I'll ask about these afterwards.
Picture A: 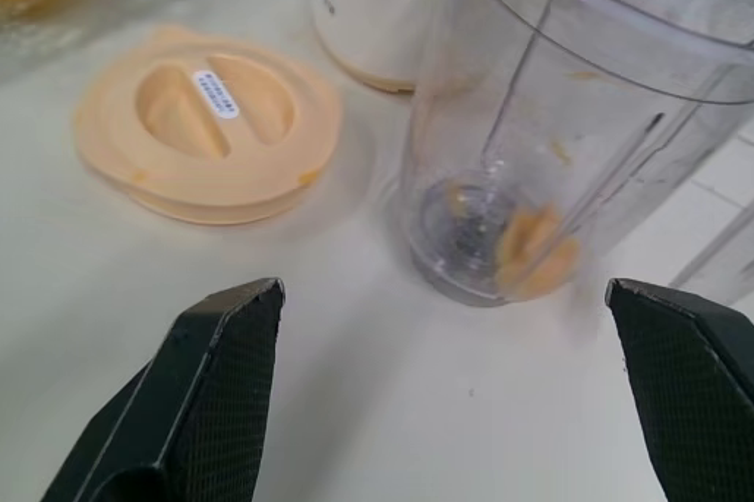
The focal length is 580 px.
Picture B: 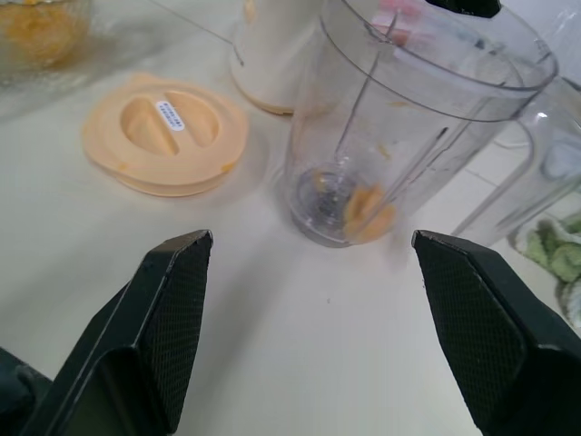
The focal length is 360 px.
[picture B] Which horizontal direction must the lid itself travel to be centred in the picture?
Right.
